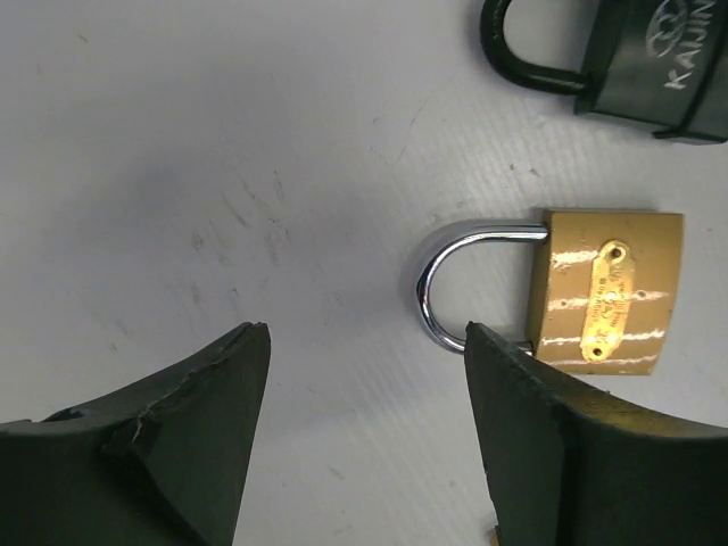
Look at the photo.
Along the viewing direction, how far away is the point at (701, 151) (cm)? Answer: 17.0 centimetres.
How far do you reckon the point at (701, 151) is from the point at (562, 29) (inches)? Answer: 2.9 inches.
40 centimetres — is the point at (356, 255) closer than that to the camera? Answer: Yes.
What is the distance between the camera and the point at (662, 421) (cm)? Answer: 6.9 centimetres.
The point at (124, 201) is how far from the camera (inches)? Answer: 6.9 inches.
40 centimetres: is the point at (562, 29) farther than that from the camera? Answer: No.
